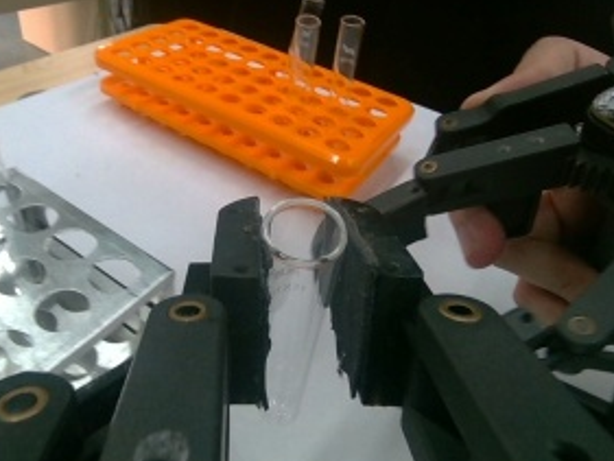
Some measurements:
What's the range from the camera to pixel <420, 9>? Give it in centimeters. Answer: approx. 102.7 cm
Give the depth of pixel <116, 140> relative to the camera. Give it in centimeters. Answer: approx. 36.3 cm
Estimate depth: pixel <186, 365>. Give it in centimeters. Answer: approx. 6.1 cm
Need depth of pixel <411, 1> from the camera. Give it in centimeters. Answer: approx. 102.8 cm
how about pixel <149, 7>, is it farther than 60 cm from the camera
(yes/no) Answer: yes
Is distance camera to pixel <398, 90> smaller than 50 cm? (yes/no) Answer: no
